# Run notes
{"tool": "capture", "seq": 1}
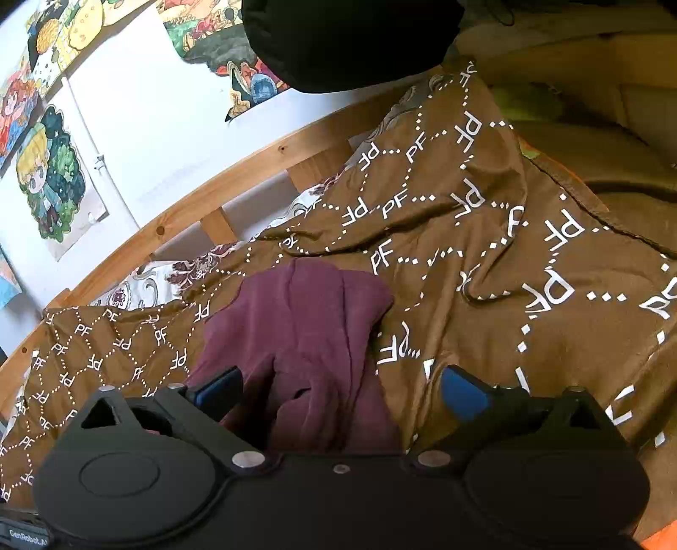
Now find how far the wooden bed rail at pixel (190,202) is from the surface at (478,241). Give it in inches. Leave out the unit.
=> 20.2
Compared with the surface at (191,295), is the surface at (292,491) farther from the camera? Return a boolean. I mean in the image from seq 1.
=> False
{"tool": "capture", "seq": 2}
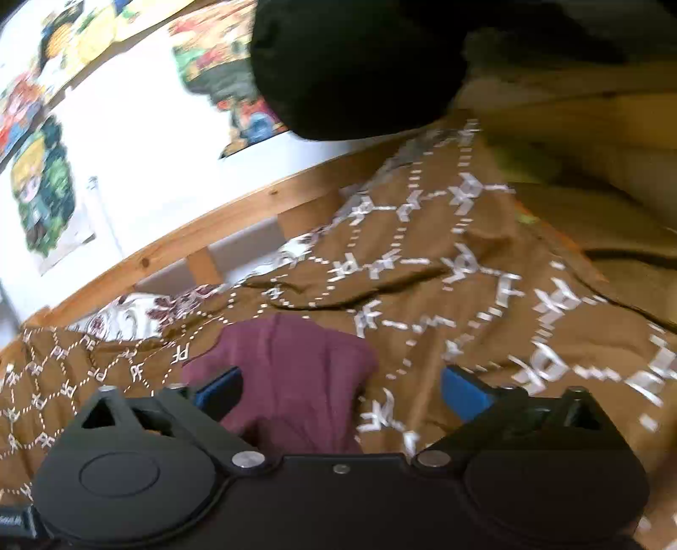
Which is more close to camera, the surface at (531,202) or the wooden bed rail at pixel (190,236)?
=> surface at (531,202)
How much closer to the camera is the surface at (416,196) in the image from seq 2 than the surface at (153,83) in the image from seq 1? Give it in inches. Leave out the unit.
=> 5.9
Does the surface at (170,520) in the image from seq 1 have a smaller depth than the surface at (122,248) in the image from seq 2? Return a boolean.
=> True
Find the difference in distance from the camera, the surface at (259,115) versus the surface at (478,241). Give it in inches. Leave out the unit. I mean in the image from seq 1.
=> 12.5
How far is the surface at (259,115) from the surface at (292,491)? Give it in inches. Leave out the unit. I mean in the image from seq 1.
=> 24.6
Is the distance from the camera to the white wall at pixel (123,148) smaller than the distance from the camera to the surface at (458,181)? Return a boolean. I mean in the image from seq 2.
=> False
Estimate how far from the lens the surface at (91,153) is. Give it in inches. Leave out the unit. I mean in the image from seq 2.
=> 19.1
